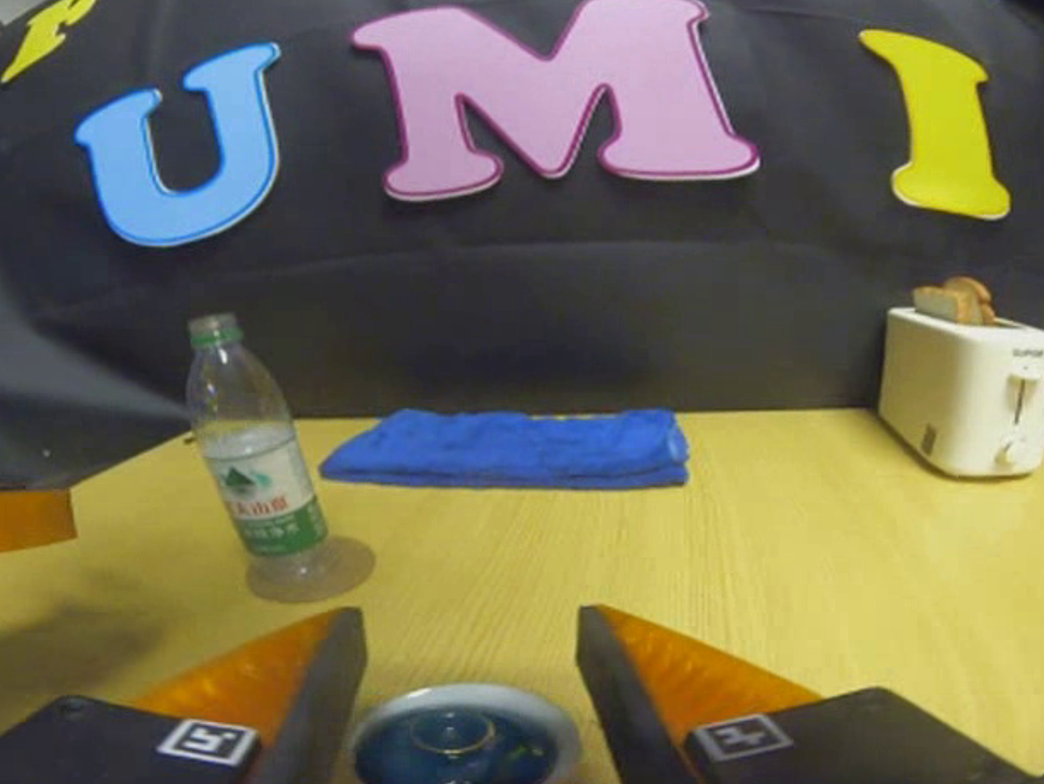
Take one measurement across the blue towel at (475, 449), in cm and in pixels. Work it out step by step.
Physical span ≈ 36.3 cm
Opposite edges: (338, 449), (688, 449)
Span in the image = 688 - 338 = 350 px
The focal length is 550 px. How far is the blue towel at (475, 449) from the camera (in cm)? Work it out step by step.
Depth = focal length × physical span / span in the image = 550 × 36.3 / 350 = 57.0 cm
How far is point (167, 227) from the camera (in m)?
0.59
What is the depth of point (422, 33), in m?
0.46
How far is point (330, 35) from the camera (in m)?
0.47
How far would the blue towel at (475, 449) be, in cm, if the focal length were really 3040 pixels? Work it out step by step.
Depth = focal length × physical span / span in the image = 3040 × 36.3 / 350 = 315.3 cm
